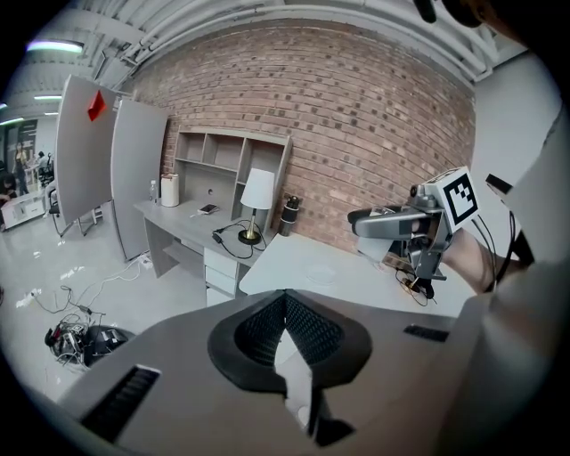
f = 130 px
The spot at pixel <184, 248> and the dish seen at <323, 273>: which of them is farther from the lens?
spot at pixel <184, 248>

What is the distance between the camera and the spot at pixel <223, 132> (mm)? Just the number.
718

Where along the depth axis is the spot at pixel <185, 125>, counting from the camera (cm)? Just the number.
89.8

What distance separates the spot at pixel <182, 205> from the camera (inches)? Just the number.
34.8

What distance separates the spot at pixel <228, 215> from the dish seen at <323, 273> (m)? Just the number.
0.766

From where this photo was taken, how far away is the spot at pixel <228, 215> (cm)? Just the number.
96.2

